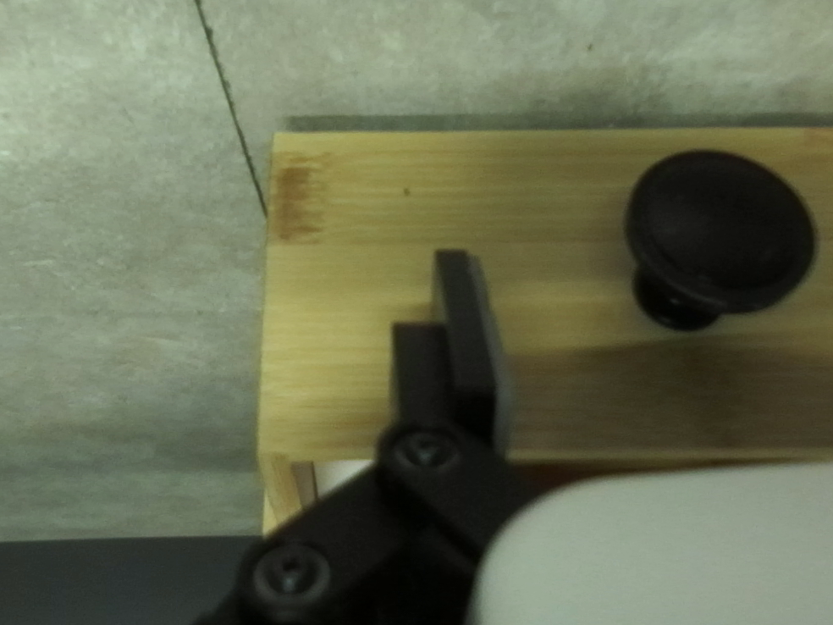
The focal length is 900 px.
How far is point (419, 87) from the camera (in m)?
0.190
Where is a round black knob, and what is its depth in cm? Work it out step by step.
Location: (719, 224)
Edges: (636, 258), (803, 204)
Span in the image = √((803 − 636)² + (258 − 204)²) = 176 px
Actual span ≈ 3.1 cm
Depth = focal length × actual span ÷ span in the image = 900 × 3.1 ÷ 176 = 15.9 cm
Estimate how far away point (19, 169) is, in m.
0.216
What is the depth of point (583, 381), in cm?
16.5
